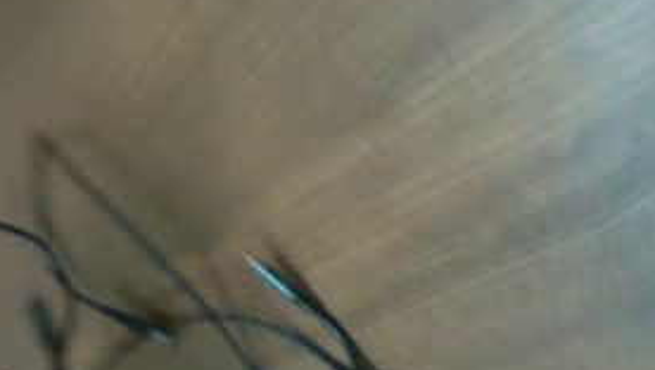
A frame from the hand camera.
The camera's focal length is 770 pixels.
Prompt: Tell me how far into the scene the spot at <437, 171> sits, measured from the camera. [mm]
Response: about 356 millimeters

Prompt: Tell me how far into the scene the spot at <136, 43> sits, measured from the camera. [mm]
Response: about 449 millimeters

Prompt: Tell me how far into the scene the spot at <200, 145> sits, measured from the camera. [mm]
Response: about 439 millimeters

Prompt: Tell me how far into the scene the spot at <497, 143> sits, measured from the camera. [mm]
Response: about 336 millimeters

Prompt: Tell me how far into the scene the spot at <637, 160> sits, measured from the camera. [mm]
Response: about 302 millimeters

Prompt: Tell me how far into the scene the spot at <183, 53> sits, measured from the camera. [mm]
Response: about 429 millimeters

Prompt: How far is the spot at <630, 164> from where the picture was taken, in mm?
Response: about 304 millimeters

